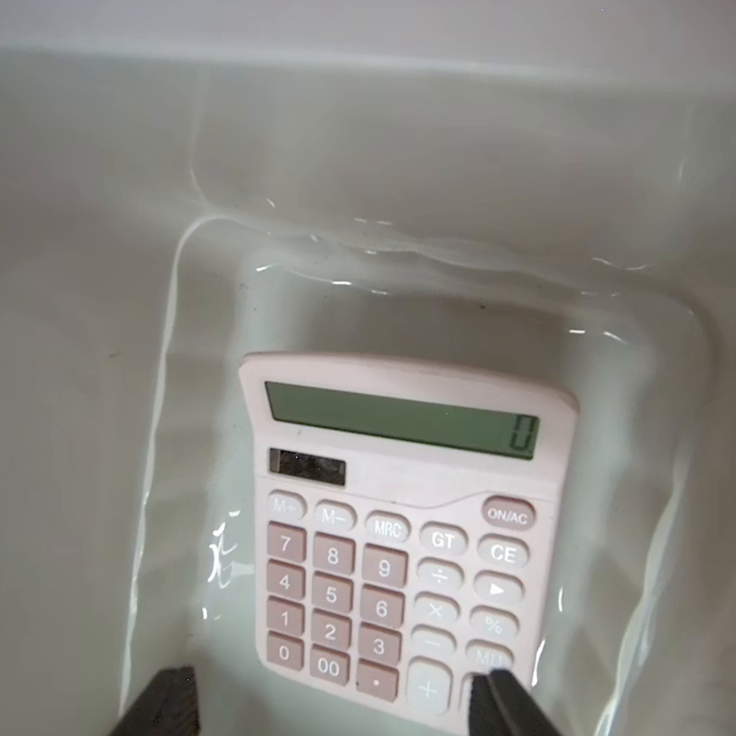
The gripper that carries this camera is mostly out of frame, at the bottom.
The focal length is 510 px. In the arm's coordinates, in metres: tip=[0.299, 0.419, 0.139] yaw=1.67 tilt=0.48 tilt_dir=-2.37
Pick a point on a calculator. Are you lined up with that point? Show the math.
Calculator: at (409, 460)
Going straight down, the gripper lands at: (428, 534)
Offset right in the image ≈ -0.006 m
Offset up in the image ≈ 0.027 m
Image right, in the arm's axes = (cos(yaw), sin(yaw)) = (cos(1.67), sin(1.67)) = (-0.099, 0.995)
Image up, in the arm's axes = (-sin(yaw), cos(yaw)) = (-0.995, -0.099)
Move = offset right × image right + offset up × image up = -0.006 × (-0.099, 0.995) + 0.027 × (-0.995, -0.099) = (-0.026, -0.009) m
Goal = tip + move = (0.299, 0.419) + (-0.026, -0.009) = (0.273, 0.410) m
Length of the move = √((-0.026)² + (-0.009)²) = 0.028 m
Lined up (within 0.02 m)? 0.028 ≥ 0.02, so no
